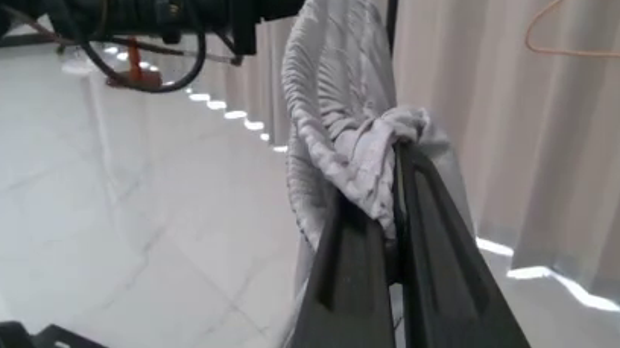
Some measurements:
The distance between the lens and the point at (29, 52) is 392.5 cm.
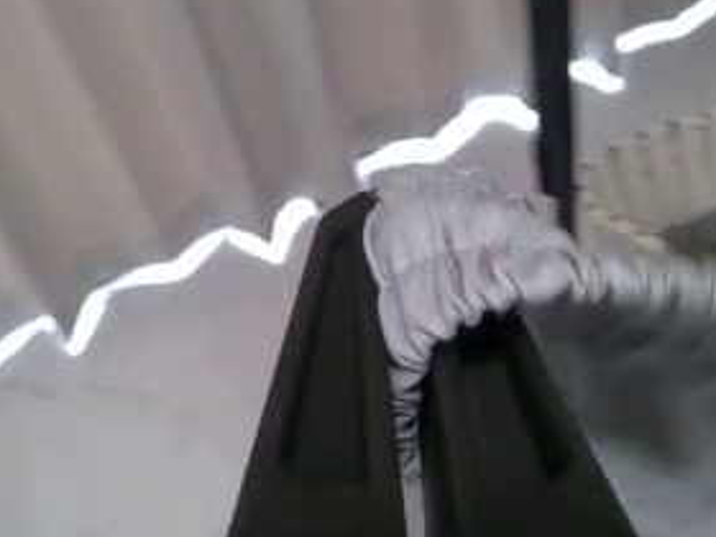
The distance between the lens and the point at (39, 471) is 128.6 cm.
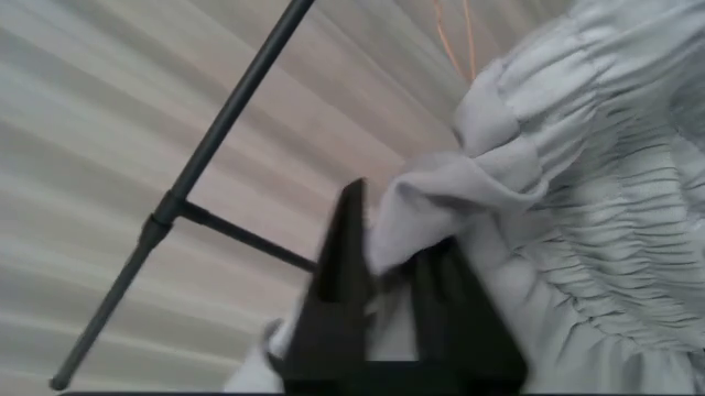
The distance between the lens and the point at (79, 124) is 95.8 cm.
